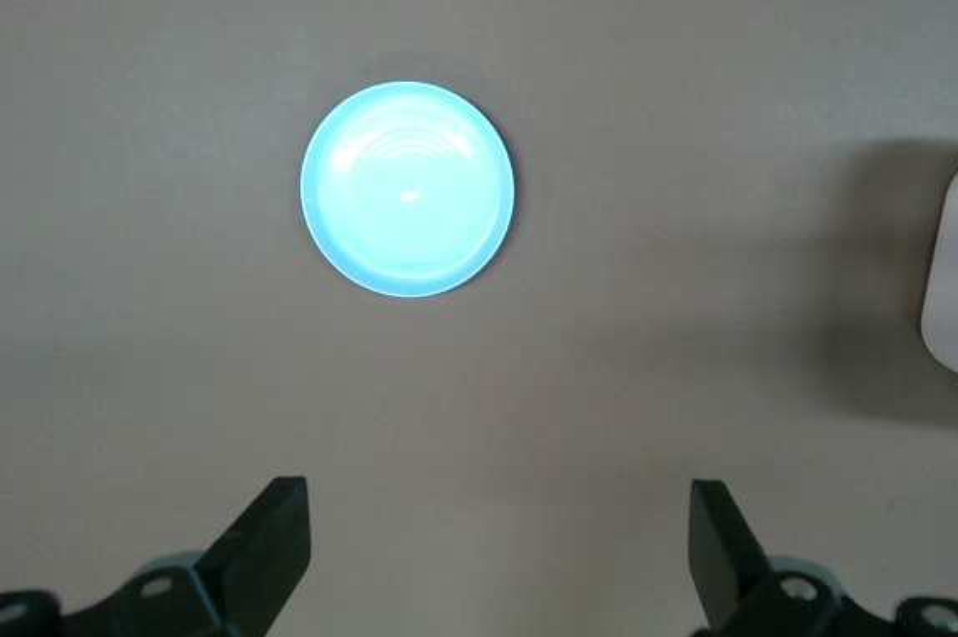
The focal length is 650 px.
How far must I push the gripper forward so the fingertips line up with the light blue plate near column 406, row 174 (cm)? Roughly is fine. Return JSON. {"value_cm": 42}
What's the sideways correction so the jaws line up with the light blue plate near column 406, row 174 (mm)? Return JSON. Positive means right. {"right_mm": -108}
